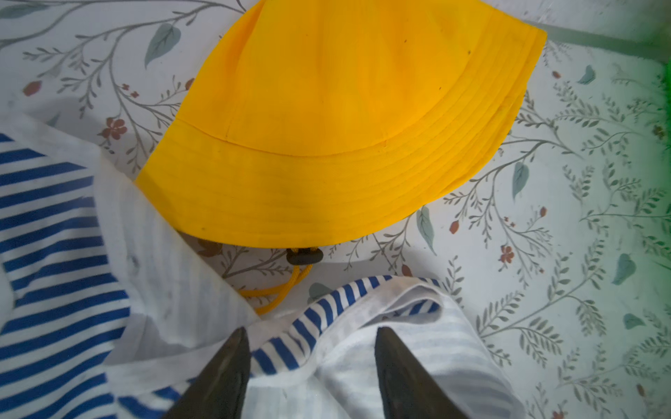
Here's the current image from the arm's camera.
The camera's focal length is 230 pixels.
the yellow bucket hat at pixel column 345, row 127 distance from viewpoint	5.7 inches
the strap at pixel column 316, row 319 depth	4.9 inches
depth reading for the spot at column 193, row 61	6.0 inches
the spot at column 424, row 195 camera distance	6.1 inches
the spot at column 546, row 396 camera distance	6.1 inches
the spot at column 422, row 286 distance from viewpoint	5.4 inches
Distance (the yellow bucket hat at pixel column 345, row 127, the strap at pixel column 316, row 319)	4.1 inches
